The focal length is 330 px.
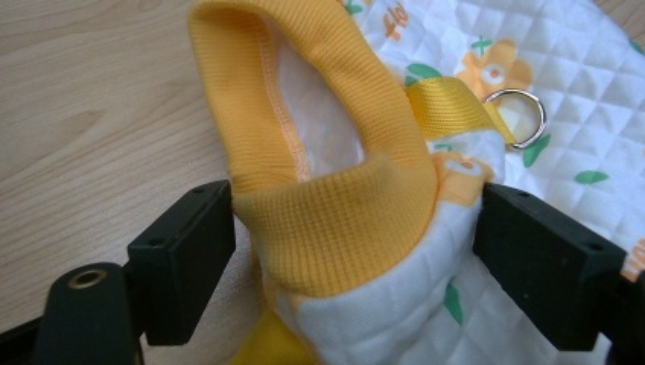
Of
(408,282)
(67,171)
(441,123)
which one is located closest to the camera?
(408,282)

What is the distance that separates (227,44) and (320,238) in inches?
2.95

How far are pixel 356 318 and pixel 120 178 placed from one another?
0.347ft

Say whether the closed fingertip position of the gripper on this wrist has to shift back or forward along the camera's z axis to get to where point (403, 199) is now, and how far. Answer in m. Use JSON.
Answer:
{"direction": "back", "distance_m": 0.040}

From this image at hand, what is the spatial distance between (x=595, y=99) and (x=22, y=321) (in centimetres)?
20.4

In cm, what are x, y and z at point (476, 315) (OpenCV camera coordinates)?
(4.2, 3.6, 8.9)

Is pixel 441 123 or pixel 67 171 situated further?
pixel 67 171

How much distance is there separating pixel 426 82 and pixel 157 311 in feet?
0.311

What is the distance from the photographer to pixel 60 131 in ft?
0.432

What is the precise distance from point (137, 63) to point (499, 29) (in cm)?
15.6

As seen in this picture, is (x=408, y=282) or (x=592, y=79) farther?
(x=592, y=79)

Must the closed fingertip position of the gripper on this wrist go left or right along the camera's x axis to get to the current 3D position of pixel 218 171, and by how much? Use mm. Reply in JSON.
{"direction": "left", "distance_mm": 50}

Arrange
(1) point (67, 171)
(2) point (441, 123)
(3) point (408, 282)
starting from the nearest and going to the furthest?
(3) point (408, 282) < (2) point (441, 123) < (1) point (67, 171)

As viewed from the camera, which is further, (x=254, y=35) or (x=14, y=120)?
(x=14, y=120)

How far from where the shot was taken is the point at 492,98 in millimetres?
132

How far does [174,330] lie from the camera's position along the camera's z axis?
0.215 ft

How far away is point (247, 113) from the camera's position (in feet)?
0.355

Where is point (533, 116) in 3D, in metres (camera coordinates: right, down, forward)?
(0.080, -0.025, 0.125)

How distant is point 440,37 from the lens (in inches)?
5.40

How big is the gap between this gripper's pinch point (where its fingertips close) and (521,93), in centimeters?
8.1

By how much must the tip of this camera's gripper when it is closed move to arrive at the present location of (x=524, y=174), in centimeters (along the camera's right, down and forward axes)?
(6.4, -1.1, 0.7)

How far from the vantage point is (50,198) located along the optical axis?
0.120 m

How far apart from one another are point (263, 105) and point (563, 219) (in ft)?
0.291

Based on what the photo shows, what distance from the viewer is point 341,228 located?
0.222ft

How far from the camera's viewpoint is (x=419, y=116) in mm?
103

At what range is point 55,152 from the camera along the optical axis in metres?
0.128

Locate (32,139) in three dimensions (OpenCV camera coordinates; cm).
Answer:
(-11.5, -1.7, 13.0)
